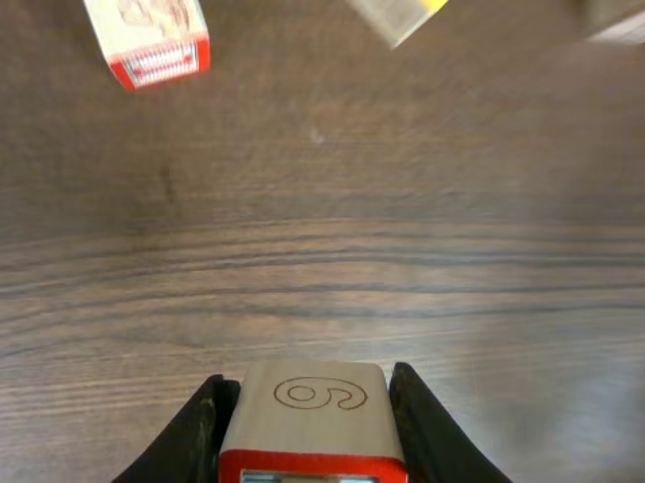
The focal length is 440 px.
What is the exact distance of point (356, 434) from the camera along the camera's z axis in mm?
75

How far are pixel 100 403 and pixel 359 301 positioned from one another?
10.1 centimetres

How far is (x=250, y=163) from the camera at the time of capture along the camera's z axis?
15.9cm

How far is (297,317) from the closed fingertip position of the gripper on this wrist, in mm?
71

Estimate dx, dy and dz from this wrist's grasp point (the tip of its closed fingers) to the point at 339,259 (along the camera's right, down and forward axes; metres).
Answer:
(0.012, -0.027, 0.073)

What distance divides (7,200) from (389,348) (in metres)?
0.15

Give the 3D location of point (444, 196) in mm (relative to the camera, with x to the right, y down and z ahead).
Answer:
(49, -18, 178)

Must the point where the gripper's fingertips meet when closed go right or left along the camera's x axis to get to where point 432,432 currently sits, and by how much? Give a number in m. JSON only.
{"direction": "right", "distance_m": 0.023}

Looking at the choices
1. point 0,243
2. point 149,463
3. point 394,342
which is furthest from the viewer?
point 394,342

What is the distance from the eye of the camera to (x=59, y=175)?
0.14 meters

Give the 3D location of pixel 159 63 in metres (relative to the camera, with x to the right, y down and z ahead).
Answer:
(-0.051, -0.055, 0.132)

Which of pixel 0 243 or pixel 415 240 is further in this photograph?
pixel 415 240

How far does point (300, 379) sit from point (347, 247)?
0.08 m

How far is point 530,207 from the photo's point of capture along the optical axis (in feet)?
0.62

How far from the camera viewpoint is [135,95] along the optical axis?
0.15 m

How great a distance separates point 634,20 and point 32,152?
234mm

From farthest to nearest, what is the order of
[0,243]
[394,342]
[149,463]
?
[394,342] → [0,243] → [149,463]

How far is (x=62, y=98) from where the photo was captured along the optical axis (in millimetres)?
142

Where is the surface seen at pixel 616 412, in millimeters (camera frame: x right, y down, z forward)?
(134, 78, 204)

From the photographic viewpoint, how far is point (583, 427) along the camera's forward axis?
20.0 cm

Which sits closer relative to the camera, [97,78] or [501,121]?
[97,78]

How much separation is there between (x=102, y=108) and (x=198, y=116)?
3.2 cm

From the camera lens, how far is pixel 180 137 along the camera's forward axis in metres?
0.15

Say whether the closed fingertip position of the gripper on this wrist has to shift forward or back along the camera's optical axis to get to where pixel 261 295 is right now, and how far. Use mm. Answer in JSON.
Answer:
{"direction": "forward", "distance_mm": 67}

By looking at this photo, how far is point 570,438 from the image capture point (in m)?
0.20

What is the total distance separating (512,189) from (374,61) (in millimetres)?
78

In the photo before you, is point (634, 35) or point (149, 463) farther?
point (634, 35)
